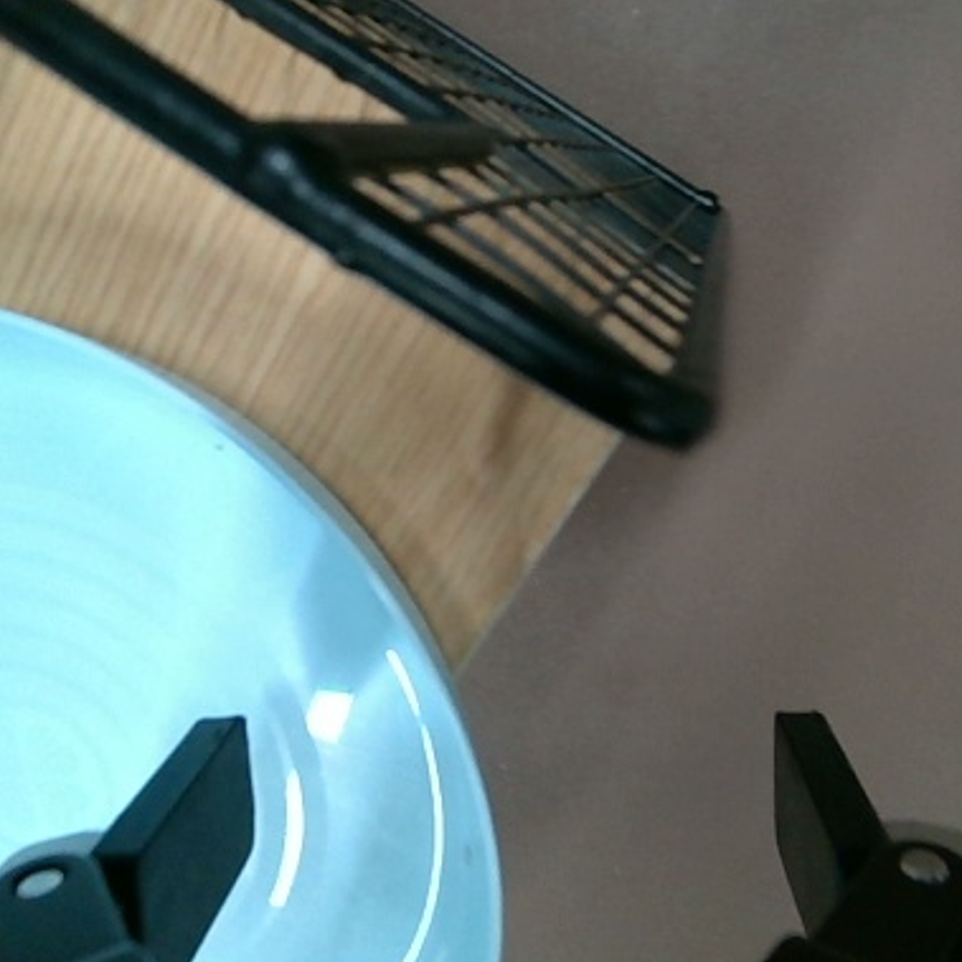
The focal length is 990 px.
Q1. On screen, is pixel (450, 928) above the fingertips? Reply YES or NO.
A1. NO

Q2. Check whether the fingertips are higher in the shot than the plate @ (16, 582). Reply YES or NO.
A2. NO

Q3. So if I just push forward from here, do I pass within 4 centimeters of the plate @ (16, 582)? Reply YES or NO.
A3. NO

